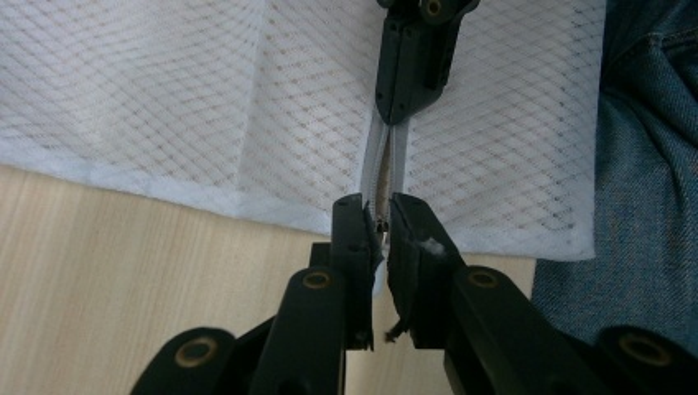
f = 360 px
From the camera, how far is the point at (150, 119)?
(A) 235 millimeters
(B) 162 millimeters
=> (B) 162 millimeters
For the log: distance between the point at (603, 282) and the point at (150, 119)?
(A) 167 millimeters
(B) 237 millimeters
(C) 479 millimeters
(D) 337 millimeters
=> (B) 237 millimeters
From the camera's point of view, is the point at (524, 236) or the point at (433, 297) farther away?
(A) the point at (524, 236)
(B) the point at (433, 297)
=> (A) the point at (524, 236)
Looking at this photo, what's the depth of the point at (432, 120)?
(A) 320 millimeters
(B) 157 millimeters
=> (B) 157 millimeters
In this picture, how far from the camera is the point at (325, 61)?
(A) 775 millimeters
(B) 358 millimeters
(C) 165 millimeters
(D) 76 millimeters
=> (C) 165 millimeters
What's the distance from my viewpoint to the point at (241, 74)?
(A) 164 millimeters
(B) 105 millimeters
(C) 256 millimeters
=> (A) 164 millimeters
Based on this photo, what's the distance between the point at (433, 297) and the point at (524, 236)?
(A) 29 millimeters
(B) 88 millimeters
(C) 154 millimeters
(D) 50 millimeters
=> (B) 88 millimeters
